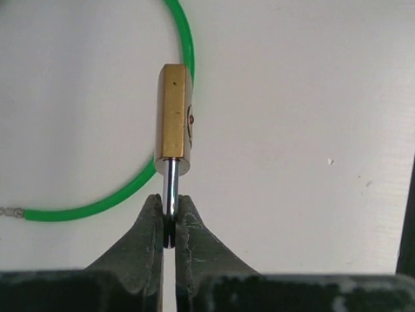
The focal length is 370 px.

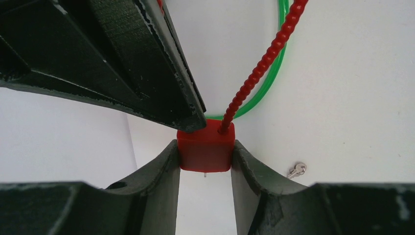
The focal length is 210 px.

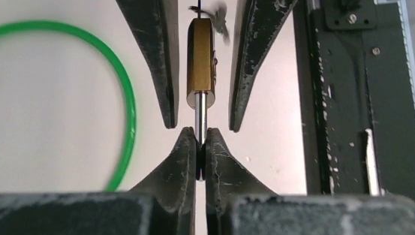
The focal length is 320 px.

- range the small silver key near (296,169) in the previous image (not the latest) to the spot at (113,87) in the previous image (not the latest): 30 cm
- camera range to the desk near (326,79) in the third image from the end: 36 cm
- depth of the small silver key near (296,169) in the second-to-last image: 31 cm
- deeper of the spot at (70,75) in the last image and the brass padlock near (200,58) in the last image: the spot at (70,75) in the last image
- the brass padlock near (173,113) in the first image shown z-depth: 12 cm
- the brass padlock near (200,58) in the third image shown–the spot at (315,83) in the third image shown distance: 33 cm
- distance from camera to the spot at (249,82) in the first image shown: 37 cm
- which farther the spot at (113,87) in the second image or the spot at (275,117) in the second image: the spot at (275,117) in the second image
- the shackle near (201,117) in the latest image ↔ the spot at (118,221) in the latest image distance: 10 cm
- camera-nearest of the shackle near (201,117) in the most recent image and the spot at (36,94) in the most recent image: the shackle near (201,117) in the most recent image
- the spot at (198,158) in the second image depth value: 12 cm
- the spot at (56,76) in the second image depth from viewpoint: 8 cm
